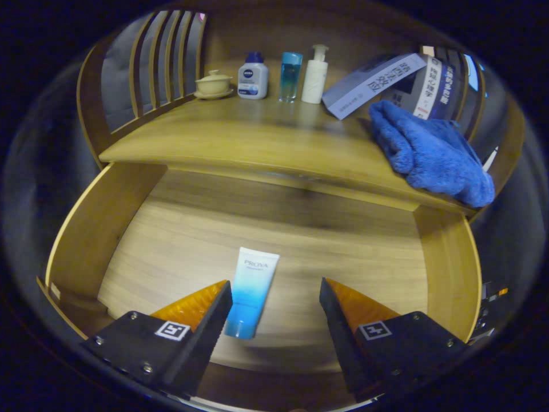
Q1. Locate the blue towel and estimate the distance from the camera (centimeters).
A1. (428, 154), 13 centimetres

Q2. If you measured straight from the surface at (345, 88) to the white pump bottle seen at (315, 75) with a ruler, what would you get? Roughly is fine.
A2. about 8 centimetres

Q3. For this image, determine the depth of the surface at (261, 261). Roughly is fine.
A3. about 21 centimetres

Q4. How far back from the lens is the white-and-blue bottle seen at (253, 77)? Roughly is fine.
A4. about 29 centimetres

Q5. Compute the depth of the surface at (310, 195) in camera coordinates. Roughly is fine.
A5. about 31 centimetres

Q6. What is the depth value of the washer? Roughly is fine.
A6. not in this picture

